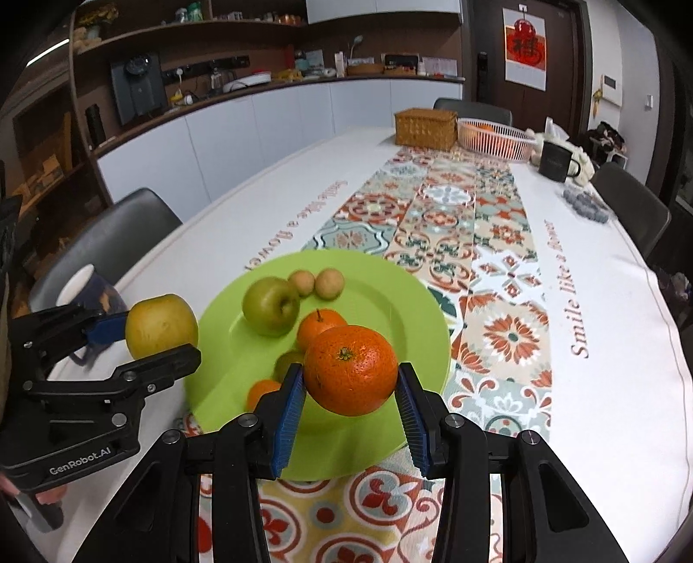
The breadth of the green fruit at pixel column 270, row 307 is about 1.8 inches.
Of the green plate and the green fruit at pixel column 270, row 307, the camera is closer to the green fruit.
